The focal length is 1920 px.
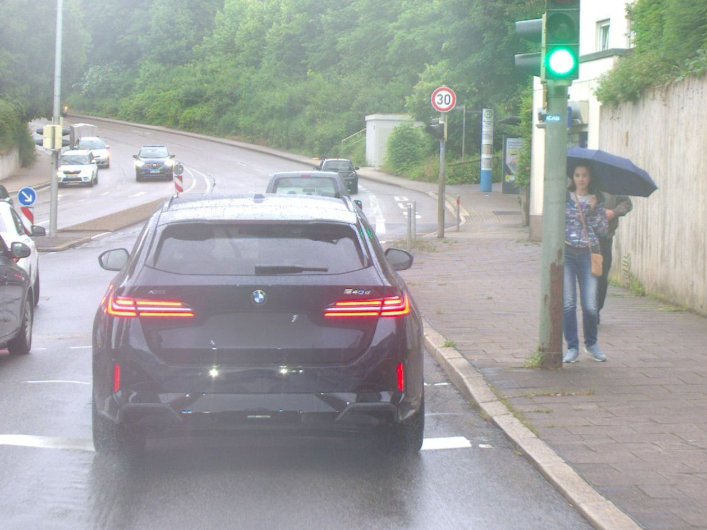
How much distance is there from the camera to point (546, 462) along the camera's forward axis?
1072cm

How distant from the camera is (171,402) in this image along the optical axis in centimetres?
969

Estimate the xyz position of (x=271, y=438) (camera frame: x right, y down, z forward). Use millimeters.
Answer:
(-414, 868, 9686)

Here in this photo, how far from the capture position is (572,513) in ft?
30.5

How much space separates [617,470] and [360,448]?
1.46 m

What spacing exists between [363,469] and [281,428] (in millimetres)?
531

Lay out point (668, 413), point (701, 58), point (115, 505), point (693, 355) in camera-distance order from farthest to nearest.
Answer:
point (701, 58), point (693, 355), point (668, 413), point (115, 505)

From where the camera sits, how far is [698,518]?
898 centimetres

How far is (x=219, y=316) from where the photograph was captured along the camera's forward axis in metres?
9.74

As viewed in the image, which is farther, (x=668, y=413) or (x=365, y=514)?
(x=668, y=413)

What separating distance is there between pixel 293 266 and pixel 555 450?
2341 millimetres

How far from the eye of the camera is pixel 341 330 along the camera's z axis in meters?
9.77

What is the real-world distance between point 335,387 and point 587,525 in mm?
1479

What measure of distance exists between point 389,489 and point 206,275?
1431mm

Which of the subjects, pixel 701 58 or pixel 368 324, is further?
pixel 701 58

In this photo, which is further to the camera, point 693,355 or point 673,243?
point 673,243

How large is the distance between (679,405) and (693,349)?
4.31 m

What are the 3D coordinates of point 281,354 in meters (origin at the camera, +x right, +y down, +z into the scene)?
(-0.36, 0.45, 9.68)

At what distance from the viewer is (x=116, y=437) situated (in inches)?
380

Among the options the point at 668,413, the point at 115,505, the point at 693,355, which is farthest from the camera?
the point at 693,355

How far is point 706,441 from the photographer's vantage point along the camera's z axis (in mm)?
11691

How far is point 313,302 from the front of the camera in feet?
31.9

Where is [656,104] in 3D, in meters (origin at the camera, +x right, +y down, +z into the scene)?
(4.11, -2.16, 26.13)
